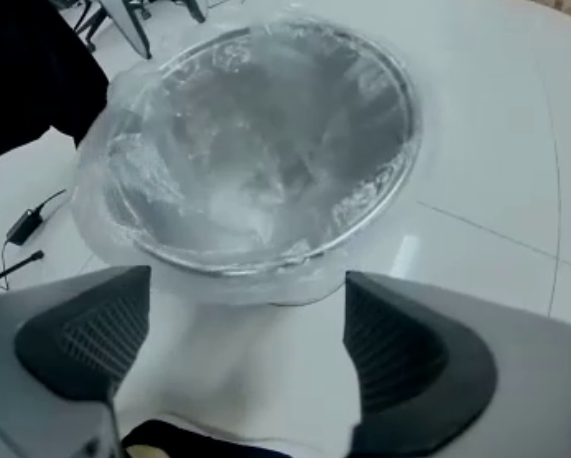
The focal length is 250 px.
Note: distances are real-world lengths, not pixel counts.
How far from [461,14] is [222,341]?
3.806ft

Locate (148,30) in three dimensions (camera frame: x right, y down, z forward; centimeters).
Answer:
(-69.8, -99.0, 87.4)

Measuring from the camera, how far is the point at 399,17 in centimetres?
60.5

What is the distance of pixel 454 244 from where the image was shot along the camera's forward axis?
38.6 cm

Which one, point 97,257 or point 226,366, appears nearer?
point 226,366

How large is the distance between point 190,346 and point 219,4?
1351mm

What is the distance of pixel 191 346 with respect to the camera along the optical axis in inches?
15.62

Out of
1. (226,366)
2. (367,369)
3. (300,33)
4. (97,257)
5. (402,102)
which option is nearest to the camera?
(367,369)

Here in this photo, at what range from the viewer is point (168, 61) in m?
0.200

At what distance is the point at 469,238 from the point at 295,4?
38.91 inches

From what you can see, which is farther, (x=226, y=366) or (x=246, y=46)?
(x=226, y=366)

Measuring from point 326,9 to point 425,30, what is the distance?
1.219ft

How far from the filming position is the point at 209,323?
0.407 meters

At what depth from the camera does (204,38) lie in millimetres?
204

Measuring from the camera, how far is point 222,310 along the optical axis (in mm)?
412

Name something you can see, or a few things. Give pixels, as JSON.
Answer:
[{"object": "basket", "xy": [254, 142]}]

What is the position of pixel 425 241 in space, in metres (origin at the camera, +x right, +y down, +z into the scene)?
(0.226, 0.029, 0.397)

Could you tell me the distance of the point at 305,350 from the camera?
377 mm
